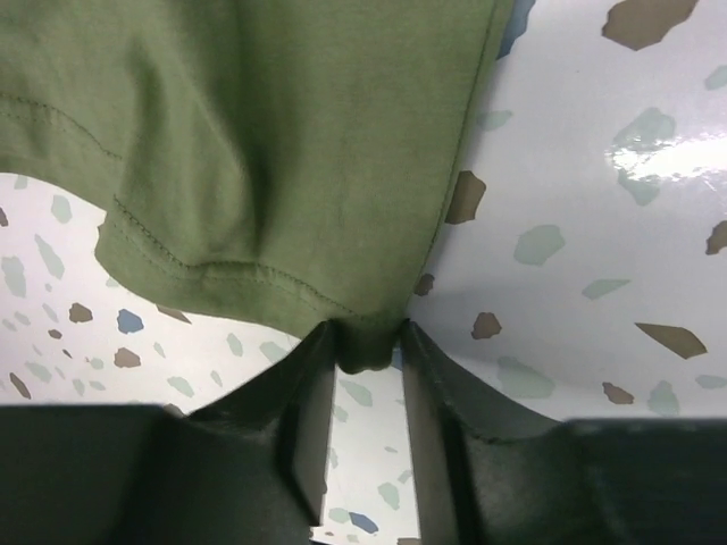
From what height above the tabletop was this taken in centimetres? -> 11.9
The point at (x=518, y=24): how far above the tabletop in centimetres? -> 0.0
